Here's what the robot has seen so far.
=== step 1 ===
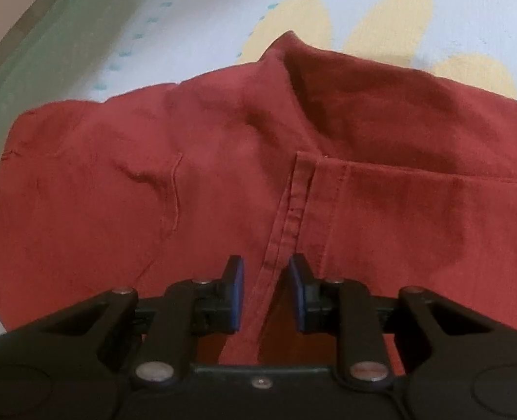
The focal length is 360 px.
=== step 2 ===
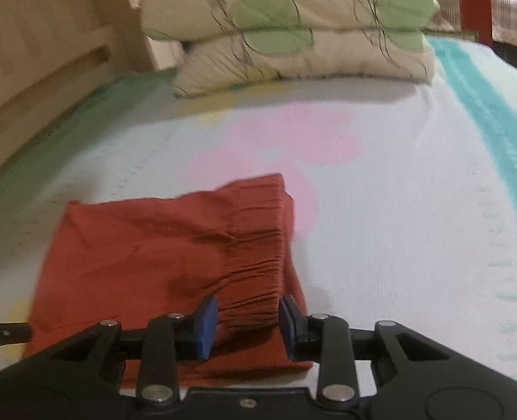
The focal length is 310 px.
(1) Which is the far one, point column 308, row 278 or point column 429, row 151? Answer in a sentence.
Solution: It's point column 429, row 151.
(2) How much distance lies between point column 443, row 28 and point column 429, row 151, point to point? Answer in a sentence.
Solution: It's about 0.782 m.
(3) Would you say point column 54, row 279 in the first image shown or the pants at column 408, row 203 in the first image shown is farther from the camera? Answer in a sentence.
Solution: Point column 54, row 279 in the first image shown is more distant.
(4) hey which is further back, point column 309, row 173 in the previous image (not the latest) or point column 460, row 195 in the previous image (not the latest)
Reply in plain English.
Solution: Farther: point column 309, row 173 in the previous image (not the latest)
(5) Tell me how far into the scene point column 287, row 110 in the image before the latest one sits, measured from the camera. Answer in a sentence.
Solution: I'd say 0.165 m.
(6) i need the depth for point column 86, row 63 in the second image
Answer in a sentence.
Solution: The camera is 0.870 m from point column 86, row 63 in the second image.
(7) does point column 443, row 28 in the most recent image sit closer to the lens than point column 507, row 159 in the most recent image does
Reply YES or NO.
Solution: NO
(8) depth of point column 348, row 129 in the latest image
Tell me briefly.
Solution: 0.401 m, roughly.
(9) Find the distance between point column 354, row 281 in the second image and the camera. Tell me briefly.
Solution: Roughly 0.227 m from the viewpoint.
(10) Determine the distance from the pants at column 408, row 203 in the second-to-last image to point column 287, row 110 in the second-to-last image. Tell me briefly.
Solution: Somewhere around 0.071 m.
